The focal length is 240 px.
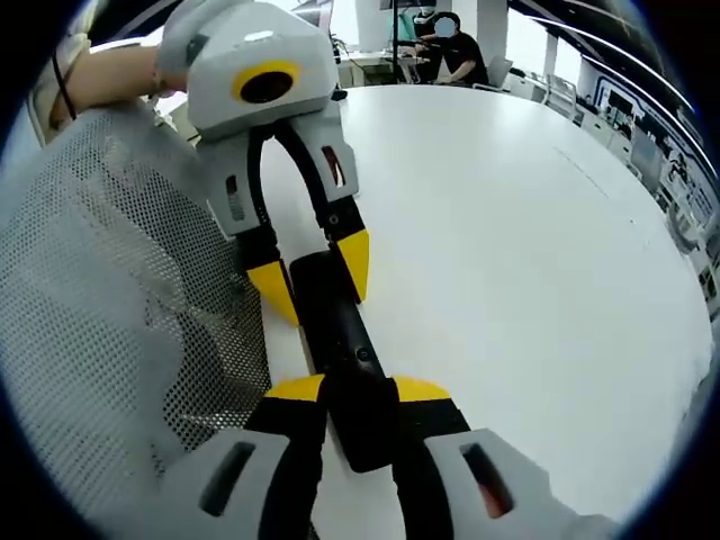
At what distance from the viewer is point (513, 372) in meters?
0.132

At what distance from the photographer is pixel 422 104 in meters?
0.437

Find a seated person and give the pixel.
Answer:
[450, 55]

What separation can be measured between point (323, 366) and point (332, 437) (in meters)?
0.047

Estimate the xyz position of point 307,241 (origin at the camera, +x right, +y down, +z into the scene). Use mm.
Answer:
(-46, -27, 214)

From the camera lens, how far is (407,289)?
0.587 ft

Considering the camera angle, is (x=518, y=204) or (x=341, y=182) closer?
(x=341, y=182)

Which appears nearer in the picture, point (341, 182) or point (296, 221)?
point (341, 182)

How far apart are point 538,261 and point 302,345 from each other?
0.223m

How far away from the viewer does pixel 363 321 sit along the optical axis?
0.167 metres

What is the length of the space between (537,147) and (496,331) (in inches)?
16.42

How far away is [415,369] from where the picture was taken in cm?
14.4

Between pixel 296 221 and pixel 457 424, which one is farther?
pixel 296 221

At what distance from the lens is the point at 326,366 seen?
0.136 meters

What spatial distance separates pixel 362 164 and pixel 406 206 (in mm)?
98

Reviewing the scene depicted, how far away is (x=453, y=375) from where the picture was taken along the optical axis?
0.138 m

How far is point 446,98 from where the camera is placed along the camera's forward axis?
477 millimetres

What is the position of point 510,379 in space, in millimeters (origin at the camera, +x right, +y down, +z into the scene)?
(107, 77, 129)
